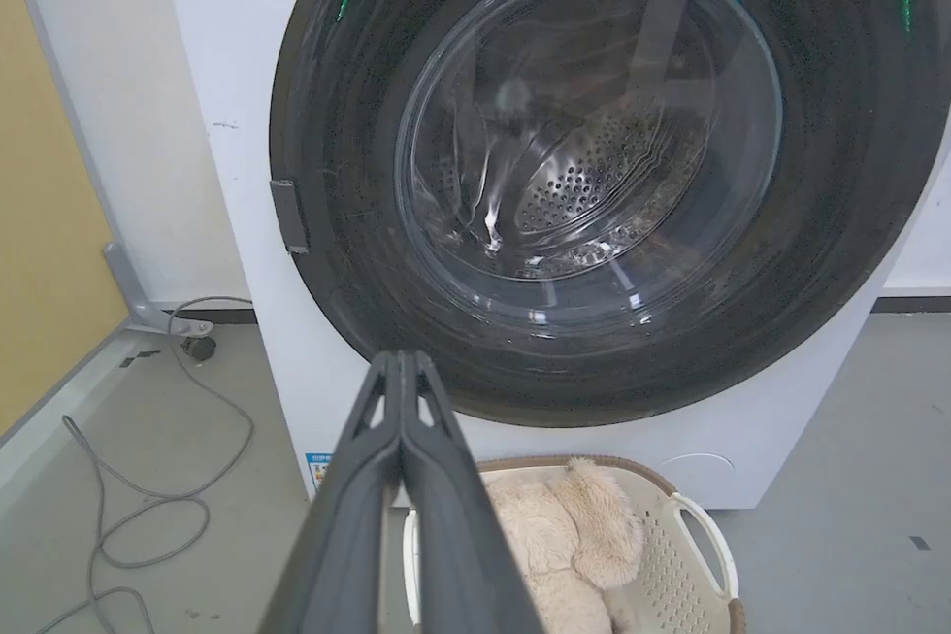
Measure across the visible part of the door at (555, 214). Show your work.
True size ≈ 48.7 cm
Edges: (277, 214), (911, 214)
Size in pixels = 911 - 277 = 634 px
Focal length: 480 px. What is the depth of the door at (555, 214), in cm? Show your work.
Depth = focal length × true size / size in pixels = 480 × 48.7 / 634 = 36.9 cm
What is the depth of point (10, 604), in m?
0.63
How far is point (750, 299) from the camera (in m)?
0.41
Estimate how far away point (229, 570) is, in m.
0.65
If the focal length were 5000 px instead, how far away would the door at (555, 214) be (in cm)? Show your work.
Depth = focal length × true size / size in pixels = 5000 × 48.7 / 634 = 384.1 cm
